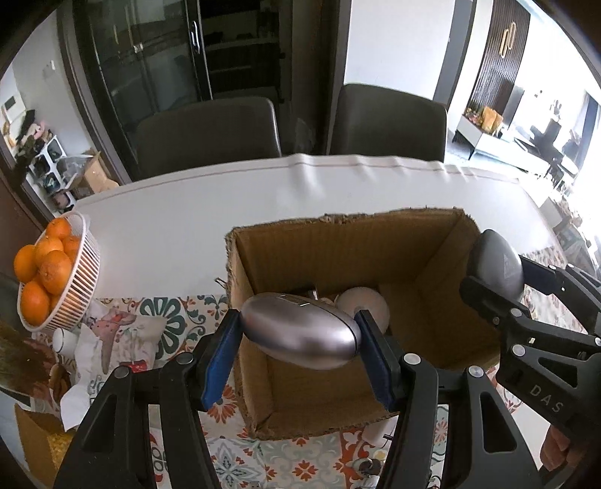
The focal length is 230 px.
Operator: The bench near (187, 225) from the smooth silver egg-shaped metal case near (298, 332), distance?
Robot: 0.349 metres.
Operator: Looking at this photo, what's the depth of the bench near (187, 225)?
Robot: 0.366 metres.
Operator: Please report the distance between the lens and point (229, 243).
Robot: 0.164 metres.
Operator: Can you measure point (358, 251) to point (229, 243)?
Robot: 0.121 metres.
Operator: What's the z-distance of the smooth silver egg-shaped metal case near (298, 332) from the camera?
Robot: 0.087 metres.
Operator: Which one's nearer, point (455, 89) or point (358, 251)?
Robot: Point (358, 251).
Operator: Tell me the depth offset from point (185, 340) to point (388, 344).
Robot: -0.184 metres.
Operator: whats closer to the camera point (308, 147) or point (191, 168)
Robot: Point (191, 168).
